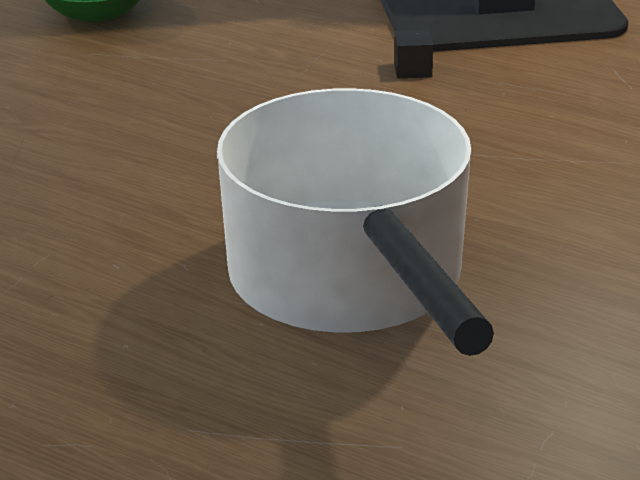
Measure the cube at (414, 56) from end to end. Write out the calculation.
Physical size: about 4.3 cm
Edge pixels: (414, 30), (414, 77)
Apparent size = 77 - 30 = 47 px
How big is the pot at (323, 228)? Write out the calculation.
Physical size: about 16.2 cm
Edge pixels: (225, 238), (465, 216)
Apparent size = sqrt((465 - 225)^2 + (238 - 216)^2) = 241 px
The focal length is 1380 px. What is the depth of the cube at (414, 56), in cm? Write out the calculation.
Distance from the camera = focal length * physical size / apparent size = 1380 * 4.3 / 47 = 126.3 cm
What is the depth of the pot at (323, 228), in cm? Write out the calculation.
Distance from the camera = focal length * physical size / apparent size = 1380 * 16.2 / 241 = 92.8 cm
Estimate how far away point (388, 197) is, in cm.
103.0
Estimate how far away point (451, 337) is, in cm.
71.0
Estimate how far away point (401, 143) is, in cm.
100.1
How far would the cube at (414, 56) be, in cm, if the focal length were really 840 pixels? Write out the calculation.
Distance from the camera = focal length * physical size / apparent size = 840 * 4.3 / 47 = 76.9 cm
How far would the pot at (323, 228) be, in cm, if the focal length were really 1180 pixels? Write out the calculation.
Distance from the camera = focal length * physical size / apparent size = 1180 * 16.2 / 241 = 79.3 cm
